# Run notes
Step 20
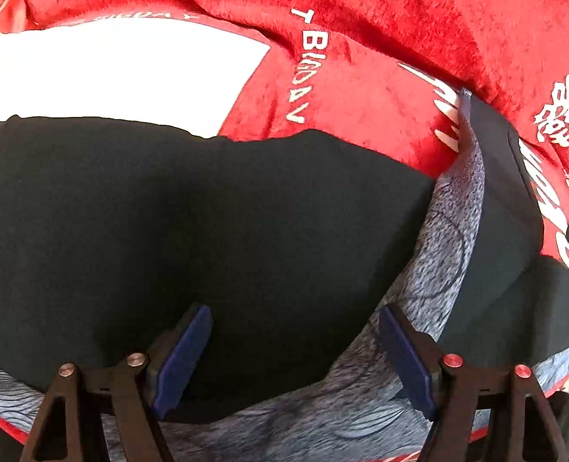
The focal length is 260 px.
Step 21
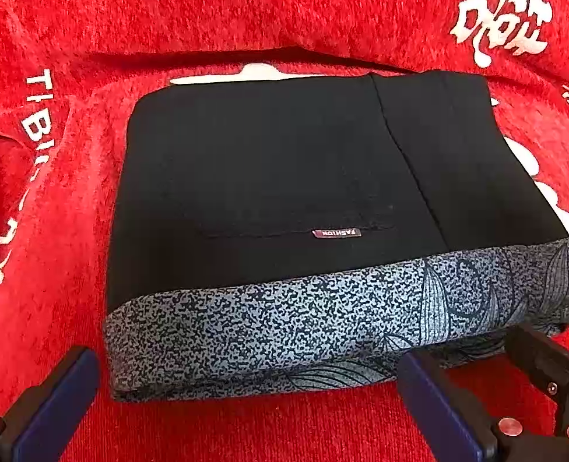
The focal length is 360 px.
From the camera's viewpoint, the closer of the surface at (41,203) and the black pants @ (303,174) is the black pants @ (303,174).
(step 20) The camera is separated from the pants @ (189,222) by 0.123 m.
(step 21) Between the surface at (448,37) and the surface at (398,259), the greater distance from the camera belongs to the surface at (448,37).
